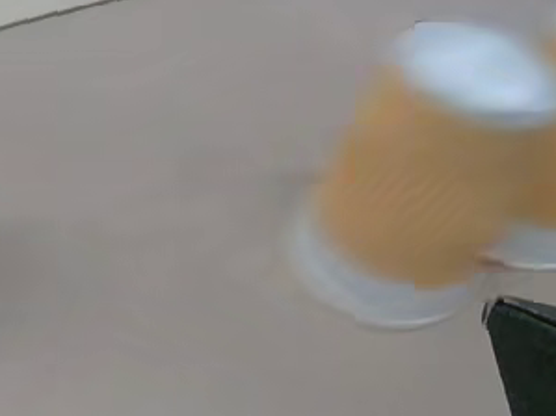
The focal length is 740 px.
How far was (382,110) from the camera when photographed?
0.25 m

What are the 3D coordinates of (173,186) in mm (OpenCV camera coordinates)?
(-42, -9, 292)

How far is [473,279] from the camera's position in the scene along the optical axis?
28.5 cm

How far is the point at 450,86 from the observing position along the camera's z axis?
0.23 metres

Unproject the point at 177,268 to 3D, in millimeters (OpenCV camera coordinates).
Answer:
(-36, 22, 262)

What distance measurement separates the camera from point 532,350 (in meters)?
0.10

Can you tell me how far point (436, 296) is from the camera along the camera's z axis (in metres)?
0.27

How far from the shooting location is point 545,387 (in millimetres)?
91

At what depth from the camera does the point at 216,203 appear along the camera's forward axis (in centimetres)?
29.1

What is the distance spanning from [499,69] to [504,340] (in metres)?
0.15

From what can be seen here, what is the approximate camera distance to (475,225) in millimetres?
254

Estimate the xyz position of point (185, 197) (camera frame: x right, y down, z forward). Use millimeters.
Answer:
(-37, -4, 290)

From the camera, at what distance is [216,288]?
0.26m
